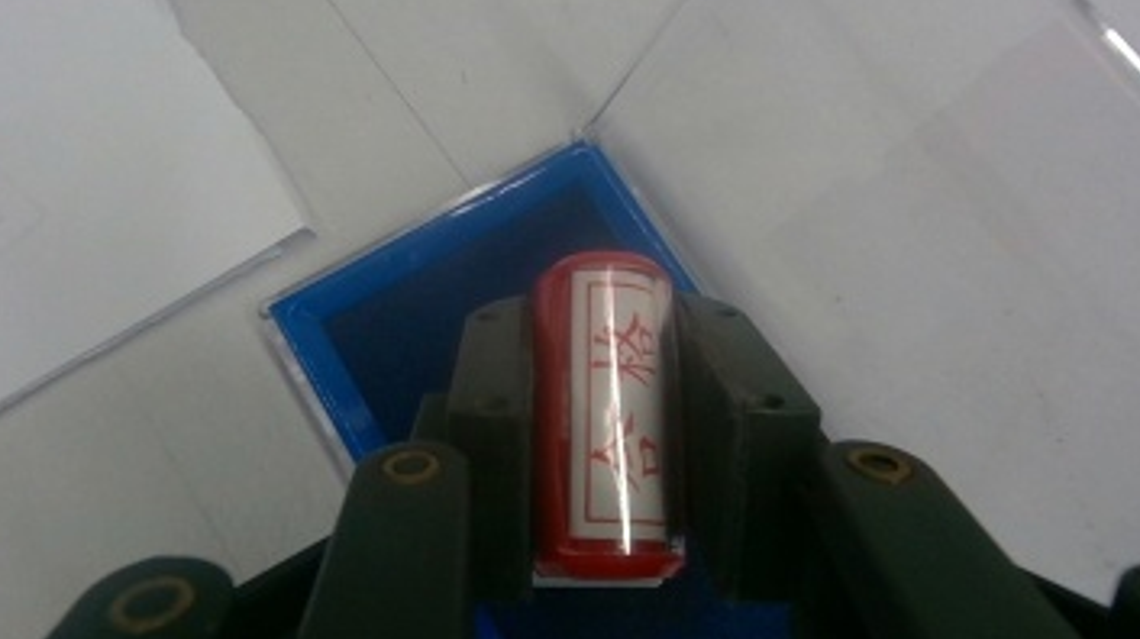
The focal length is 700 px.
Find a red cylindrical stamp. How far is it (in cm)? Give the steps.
Location: (608, 534)
Endpoints: (601, 252), (610, 578)
Apparent size = sqrt((610 - 601)^2 + (578 - 252)^2) = 326 px
Physical size ≈ 4.2 cm
Depth = focal length * physical size / apparent size = 700 * 4.2 / 326 = 9.0 cm
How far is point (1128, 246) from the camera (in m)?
0.188
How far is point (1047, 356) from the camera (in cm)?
17.7
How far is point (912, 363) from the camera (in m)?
0.173
